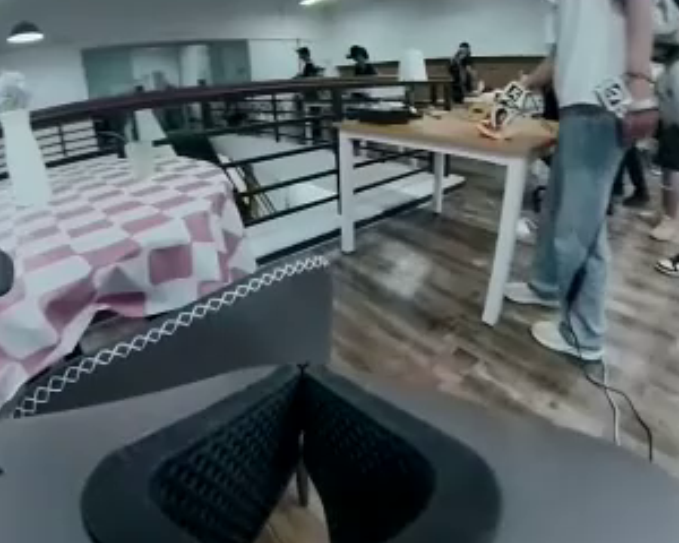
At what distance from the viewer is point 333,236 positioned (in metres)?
2.151

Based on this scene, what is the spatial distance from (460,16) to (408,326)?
5.542 m

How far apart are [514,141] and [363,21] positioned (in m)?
5.485

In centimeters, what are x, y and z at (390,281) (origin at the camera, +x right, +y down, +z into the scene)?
(25.6, 5.5, 174.3)

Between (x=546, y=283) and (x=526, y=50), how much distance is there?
4.908m

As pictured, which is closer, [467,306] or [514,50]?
[467,306]

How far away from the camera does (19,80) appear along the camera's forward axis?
0.507 m

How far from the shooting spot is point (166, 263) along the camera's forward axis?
1.744ft

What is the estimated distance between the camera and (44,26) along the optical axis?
287.9cm

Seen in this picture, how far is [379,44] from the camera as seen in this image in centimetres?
516.0

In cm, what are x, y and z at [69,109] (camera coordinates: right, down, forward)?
(-108.0, -59.9, 101.2)

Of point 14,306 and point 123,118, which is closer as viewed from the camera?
point 14,306

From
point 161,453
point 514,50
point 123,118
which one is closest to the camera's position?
point 161,453

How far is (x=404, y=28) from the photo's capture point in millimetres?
4907

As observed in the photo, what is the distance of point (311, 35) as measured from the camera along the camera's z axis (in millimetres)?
5127

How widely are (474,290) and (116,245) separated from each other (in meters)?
1.549

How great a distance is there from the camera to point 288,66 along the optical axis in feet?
17.167

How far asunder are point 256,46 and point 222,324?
20.395 feet

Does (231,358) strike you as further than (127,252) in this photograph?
No

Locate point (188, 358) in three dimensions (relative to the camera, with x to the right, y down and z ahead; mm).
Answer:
(-107, 66, 237)

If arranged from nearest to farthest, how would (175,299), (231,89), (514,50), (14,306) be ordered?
(14,306)
(175,299)
(231,89)
(514,50)

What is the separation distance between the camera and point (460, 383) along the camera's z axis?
1.186 metres

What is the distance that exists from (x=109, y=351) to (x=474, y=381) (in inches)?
48.07
